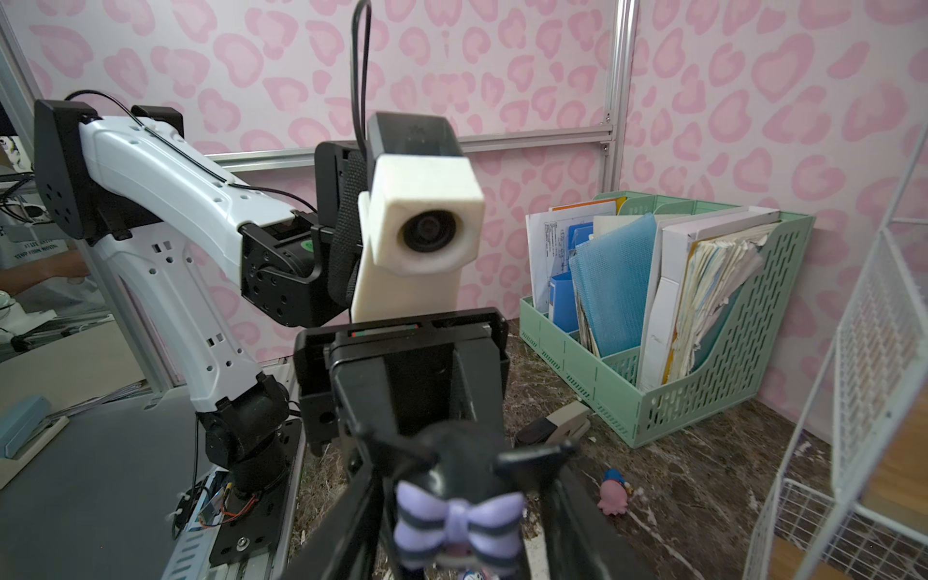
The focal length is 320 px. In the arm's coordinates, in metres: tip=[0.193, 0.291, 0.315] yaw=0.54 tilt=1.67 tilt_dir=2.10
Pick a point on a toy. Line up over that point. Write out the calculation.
Toy: pixel (460, 501)
Going straight down, the gripper lands at: (462, 476)
Error right in the image ≈ 0.000 m
Error up in the image ≈ -0.016 m
Image right, in the arm's axes = (cos(yaw), sin(yaw)) = (cos(0.54), sin(0.54)) = (0.858, 0.514)
Image up, in the arm's axes = (-sin(yaw), cos(yaw)) = (-0.514, 0.858)
Move = error right · image right + error up · image up = 0.000 · (0.858, 0.514) + (-0.016) · (-0.514, 0.858) = (0.008, -0.014) m
Goal = tip + move = (0.193, 0.291) + (0.008, -0.014) = (0.201, 0.277) m
Distance to move = √(0.008² + (-0.014)²) = 0.016 m
Already lined up (within 0.02 m)? 0.016 < 0.02, so yes
